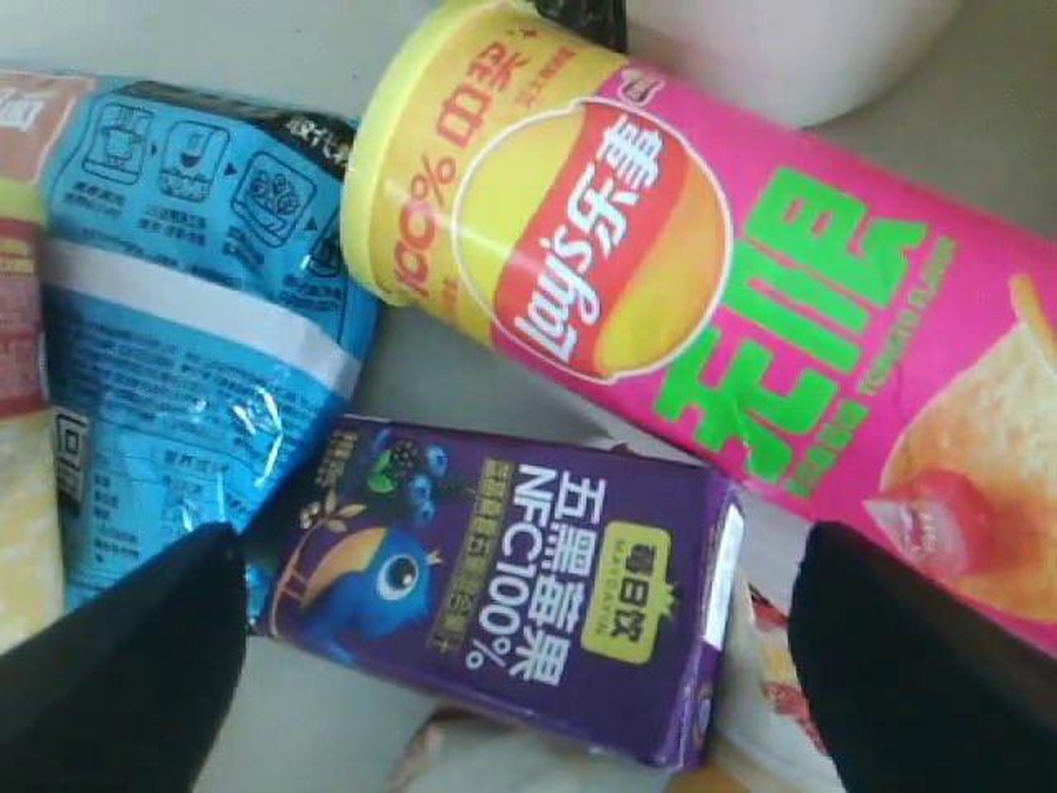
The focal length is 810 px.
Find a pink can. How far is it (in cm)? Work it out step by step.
Pixel: (744, 316)
Edges: (677, 444), (834, 147)
Apparent size = √((834 − 677)² + (444 − 147)²) = 336 px
Actual size ≈ 5.7 cm
Depth = focal length × actual size / apparent size = 810 × 5.7 / 336 = 13.7 cm
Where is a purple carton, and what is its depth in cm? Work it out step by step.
Pixel: (497, 603)
Edges: (466, 703), (512, 438)
Apparent size = √((512 − 466)² + (703 − 438)²) = 269 px
Actual size ≈ 4.9 cm
Depth = focal length × actual size / apparent size = 810 × 4.9 / 269 = 14.8 cm
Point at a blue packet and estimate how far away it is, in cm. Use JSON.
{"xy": [184, 316], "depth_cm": 17.2}
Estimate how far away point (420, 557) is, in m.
0.158
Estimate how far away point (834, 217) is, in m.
0.133
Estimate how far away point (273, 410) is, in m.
0.171
